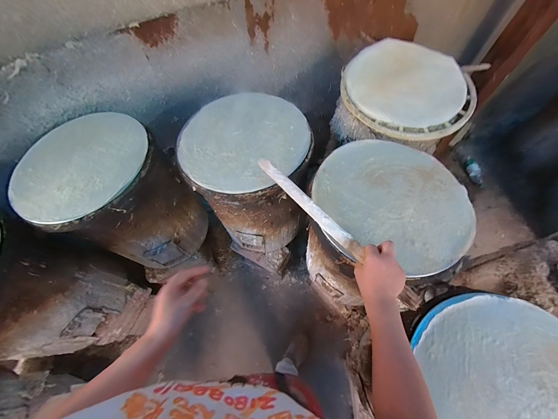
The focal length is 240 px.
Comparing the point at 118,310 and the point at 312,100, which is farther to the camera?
the point at 312,100

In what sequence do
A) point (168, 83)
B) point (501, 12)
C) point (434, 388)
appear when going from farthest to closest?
point (501, 12) > point (168, 83) > point (434, 388)

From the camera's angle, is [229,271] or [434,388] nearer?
[434,388]

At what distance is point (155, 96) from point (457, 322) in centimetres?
115.6

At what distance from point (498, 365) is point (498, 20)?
1.49 m

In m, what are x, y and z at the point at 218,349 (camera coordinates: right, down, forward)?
(-0.312, 0.724, 1.248)

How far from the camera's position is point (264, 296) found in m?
1.34

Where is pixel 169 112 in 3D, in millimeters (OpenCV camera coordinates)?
(-457, -406, 1008)

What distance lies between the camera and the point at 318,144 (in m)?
1.32

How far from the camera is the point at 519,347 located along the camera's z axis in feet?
1.50

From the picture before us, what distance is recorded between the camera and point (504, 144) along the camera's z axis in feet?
5.89

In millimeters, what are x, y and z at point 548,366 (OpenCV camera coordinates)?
(493, 286, 442)

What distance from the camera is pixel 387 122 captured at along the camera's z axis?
28.71 inches

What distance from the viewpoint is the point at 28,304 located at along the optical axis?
660mm

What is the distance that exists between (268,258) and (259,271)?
1.130 feet

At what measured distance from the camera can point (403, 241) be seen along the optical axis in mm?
536

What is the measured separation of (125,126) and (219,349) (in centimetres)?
111.7

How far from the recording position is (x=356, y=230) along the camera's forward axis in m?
0.55

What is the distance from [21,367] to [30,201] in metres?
1.22

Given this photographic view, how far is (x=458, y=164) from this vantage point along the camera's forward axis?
67.08 inches

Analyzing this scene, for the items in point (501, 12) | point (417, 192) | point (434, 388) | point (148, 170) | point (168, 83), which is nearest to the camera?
point (434, 388)

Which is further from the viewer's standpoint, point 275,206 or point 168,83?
point 168,83

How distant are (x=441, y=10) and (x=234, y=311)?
5.629ft
